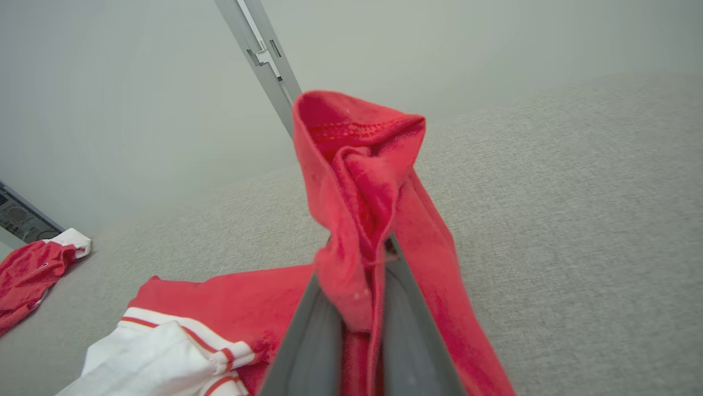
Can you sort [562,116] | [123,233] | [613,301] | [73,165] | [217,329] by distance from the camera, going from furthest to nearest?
[73,165]
[123,233]
[562,116]
[217,329]
[613,301]

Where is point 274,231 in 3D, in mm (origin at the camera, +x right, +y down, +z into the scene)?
(-79, 36, 279)

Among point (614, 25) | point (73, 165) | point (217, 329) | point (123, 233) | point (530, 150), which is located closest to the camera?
point (217, 329)

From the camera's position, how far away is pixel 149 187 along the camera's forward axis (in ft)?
2.66

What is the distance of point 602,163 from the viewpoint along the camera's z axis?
0.21 metres

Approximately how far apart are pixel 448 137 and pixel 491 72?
0.37 metres

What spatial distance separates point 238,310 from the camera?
0.20 meters

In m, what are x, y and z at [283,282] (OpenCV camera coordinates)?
(-0.052, 0.066, 0.210)

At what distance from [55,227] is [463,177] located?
1.37 metres

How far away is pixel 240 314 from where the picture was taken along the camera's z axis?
0.20 m

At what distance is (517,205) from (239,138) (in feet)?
2.18

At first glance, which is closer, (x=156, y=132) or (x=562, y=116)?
(x=562, y=116)

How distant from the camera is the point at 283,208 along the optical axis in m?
0.31

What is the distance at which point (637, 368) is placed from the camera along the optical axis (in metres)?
0.12

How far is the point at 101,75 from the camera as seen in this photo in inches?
23.71

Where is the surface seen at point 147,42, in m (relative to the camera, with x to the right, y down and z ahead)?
(-0.434, -0.330, 0.560)

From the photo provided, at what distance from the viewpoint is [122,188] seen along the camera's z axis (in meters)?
0.82

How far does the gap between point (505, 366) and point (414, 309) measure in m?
0.12

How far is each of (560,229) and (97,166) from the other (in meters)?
1.06

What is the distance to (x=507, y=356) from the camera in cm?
14.0

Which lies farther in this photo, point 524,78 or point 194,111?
point 194,111

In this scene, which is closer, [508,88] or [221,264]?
[221,264]

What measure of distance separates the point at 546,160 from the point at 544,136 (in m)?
0.04
